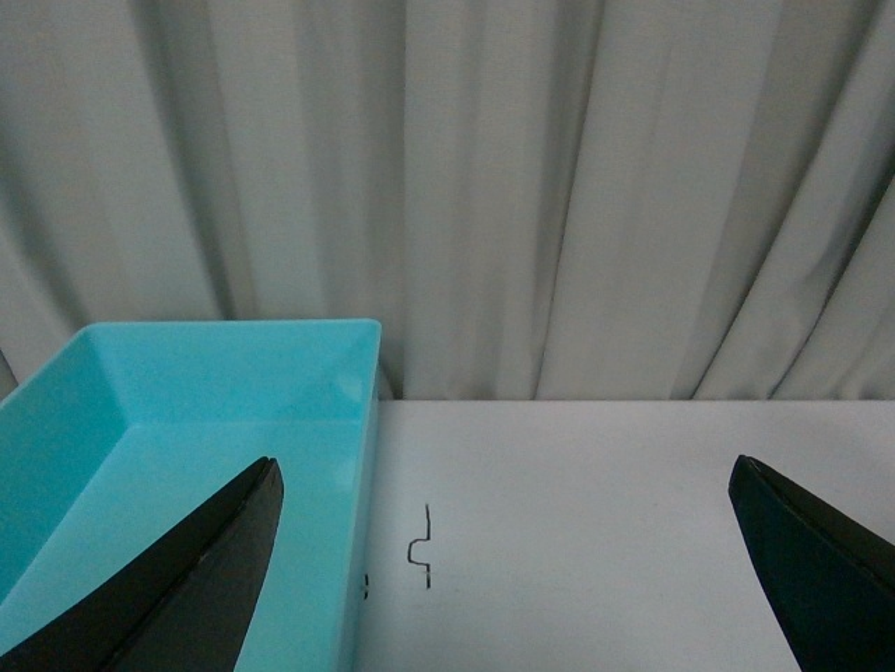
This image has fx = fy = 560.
how far is the turquoise bin at (x=238, y=329) away from the gripper tips
I need it in mm. approx. 393 millimeters
Measured only along the gripper's pointing direction, how far away from the fingertips is the small black squiggle at (x=428, y=525)? I need it in mm. approx. 211 millimeters
wrist view, fingers at the small black squiggle at (x=428, y=525), up or down? down
Should the end effector go left or right so it's aligned with the small black squiggle at (x=428, y=525)? left
